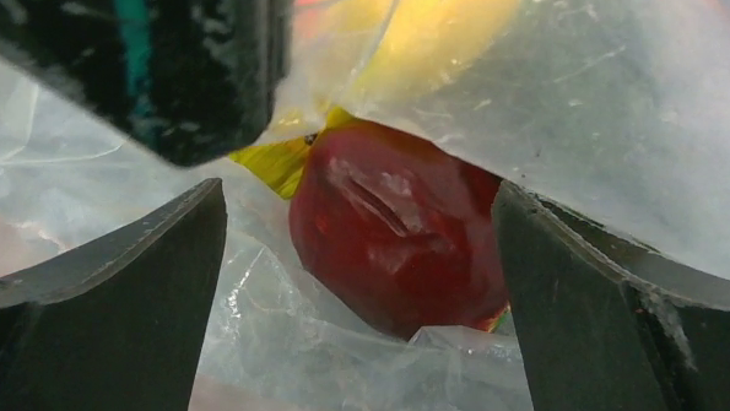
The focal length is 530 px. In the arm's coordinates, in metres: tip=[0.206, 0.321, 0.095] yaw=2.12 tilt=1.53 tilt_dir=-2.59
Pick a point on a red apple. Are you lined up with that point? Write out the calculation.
Red apple: pixel (394, 237)
Where the gripper would land, going straight down: (355, 205)
Error right in the picture ≈ 0.012 m
Error up in the picture ≈ -0.010 m
Picture right, in the arm's axes = (cos(yaw), sin(yaw)) = (cos(2.12), sin(2.12)) = (-0.522, 0.853)
Picture up, in the arm's axes = (-sin(yaw), cos(yaw)) = (-0.853, -0.522)
Move = error right × picture right + error up × picture up = 0.012 × (-0.522, 0.853) + (-0.010) × (-0.853, -0.522) = (0.002, 0.015) m
New position = tip + move = (0.206, 0.321) + (0.002, 0.015) = (0.208, 0.336) m
Length of the move = √(0.002² + 0.015²) = 0.015 m
Lined up (within 0.02 m)? 0.015 < 0.02, so yes
